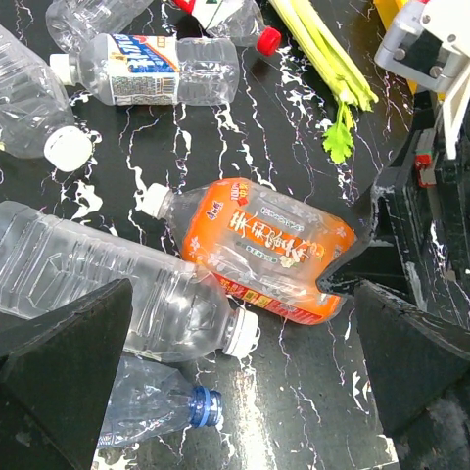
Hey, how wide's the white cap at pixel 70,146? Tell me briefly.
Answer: 4.1 centimetres wide.
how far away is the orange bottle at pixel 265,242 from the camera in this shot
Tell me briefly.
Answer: Roughly 32.8 centimetres from the viewpoint.
